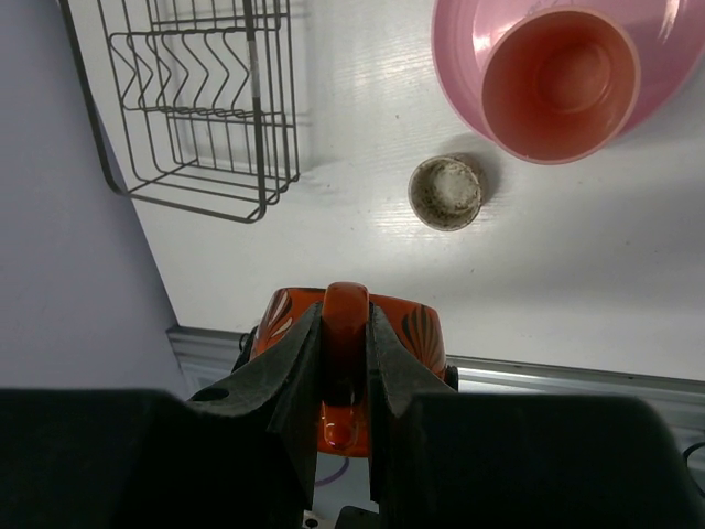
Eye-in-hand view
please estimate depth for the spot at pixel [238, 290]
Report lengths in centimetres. Estimated at 66.8 cm.
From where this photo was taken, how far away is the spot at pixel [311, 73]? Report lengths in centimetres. Somewhere near 46.8 cm.
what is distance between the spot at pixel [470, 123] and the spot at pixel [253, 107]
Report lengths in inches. 7.6 in
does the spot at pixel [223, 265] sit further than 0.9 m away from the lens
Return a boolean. False
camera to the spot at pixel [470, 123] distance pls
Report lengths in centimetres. I'd estimate 38.5 cm.
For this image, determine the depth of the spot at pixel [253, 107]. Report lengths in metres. Estimated at 0.385 m.
